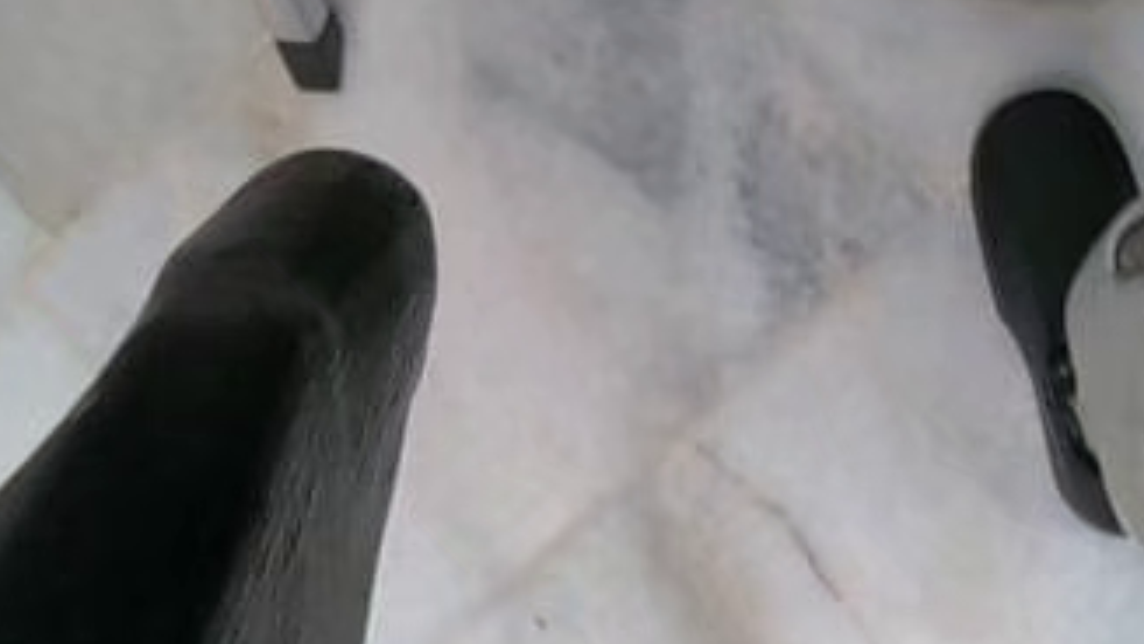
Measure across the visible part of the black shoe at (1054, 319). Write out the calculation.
True span ≈ 16.4 cm
Opposite edges: (1054, 92), (1054, 477)
Apparent span = 477 − 92 = 385 px
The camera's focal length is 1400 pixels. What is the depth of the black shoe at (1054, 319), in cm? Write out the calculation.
Depth = focal length × true span ÷ apparent span = 1400 × 16.4 ÷ 385 = 59.6 cm
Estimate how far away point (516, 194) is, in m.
0.628
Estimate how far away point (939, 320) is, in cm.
60.3
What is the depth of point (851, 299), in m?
0.609
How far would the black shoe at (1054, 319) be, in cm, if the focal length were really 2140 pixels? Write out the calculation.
Depth = focal length × true span ÷ apparent span = 2140 × 16.4 ÷ 385 = 91.2 cm
